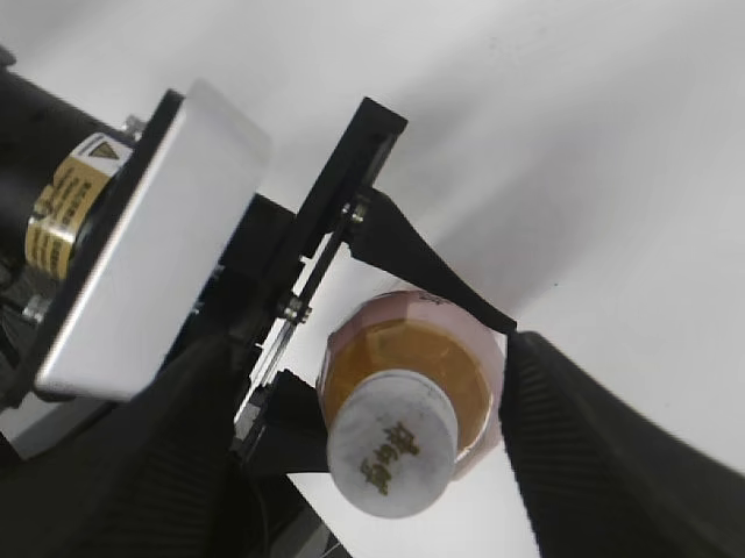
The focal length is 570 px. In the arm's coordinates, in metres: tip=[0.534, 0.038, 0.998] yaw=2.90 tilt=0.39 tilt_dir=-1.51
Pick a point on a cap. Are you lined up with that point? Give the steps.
Cap: pixel (390, 455)
Spot straight below the gripper: (385, 336)
Offset right in the picture ≈ 0.005 m
Offset up in the picture ≈ -0.018 m
Picture right, in the arm's axes = (cos(yaw), sin(yaw)) = (cos(2.90), sin(2.90)) = (-0.971, 0.239)
Picture up, in the arm's axes = (-sin(yaw), cos(yaw)) = (-0.239, -0.971)
Move = offset right × picture right + offset up × picture up = 0.005 × (-0.971, 0.239) + (-0.018) × (-0.239, -0.971) = (-0.001, 0.019) m
Target = tip + move = (0.534, 0.038) + (-0.001, 0.019) = (0.533, 0.057) m
Length of the move = √((-0.001)² + 0.019²) = 0.019 m
Lined up (within 0.02 m)? 0.019 < 0.02, so yes
